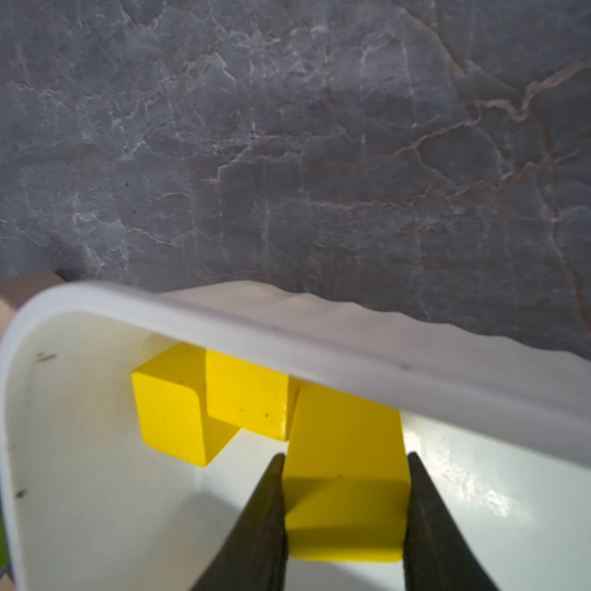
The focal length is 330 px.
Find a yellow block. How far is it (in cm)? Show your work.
Pixel: (345, 473)
Endpoints: (284, 469), (409, 482)
Span in the image = √((409 − 284)² + (482 − 469)²) = 126 px
Actual span ≈ 2.9 cm
Depth = focal length × actual span ÷ span in the image = 330 × 2.9 ÷ 126 = 7.6 cm
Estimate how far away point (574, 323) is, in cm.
9.6
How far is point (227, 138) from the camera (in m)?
0.12
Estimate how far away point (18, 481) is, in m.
0.10
